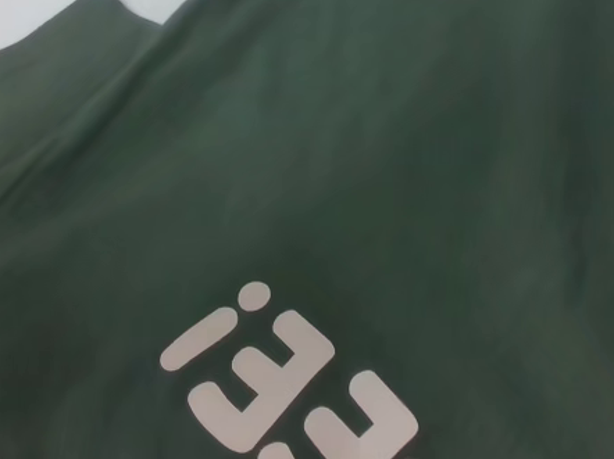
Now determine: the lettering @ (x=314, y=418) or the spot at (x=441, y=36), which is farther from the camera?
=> The spot at (x=441, y=36) is the farther one.
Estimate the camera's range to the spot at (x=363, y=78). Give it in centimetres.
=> About 38.9 centimetres from the camera.
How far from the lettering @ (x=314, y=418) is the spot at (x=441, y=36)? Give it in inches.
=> Straight line: 7.4 inches.
